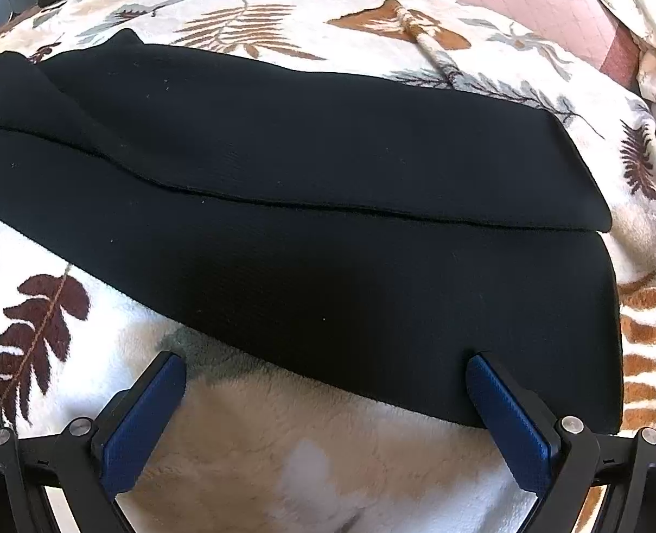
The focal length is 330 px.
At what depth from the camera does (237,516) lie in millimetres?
85

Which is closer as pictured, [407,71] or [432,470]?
[432,470]

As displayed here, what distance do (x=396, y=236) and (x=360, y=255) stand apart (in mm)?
17

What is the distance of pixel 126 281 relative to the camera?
11.6 cm

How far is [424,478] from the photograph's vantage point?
93 millimetres

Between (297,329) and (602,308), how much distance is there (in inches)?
5.45

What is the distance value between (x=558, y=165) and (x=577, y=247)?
0.050 metres

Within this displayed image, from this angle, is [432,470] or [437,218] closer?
[432,470]

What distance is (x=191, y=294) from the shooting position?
115mm

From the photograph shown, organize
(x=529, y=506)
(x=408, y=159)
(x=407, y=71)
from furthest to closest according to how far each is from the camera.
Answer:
(x=407, y=71) > (x=408, y=159) > (x=529, y=506)

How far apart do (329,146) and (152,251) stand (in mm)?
89

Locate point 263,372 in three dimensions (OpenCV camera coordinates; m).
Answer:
(-0.022, 0.036, 0.109)

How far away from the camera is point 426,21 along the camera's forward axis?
0.277m

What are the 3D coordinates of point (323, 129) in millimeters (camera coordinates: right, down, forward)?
(-2, -64, 147)

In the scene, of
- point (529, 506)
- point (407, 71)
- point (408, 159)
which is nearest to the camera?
point (529, 506)

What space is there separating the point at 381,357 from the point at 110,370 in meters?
0.100

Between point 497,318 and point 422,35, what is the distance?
0.818 ft

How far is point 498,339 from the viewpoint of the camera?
0.112 m

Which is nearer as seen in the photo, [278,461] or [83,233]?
[278,461]

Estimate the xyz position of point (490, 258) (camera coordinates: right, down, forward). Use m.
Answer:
(0.067, -0.003, 0.127)

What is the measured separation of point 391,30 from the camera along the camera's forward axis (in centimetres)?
25.6

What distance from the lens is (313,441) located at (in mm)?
99

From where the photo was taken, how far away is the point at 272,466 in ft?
0.309
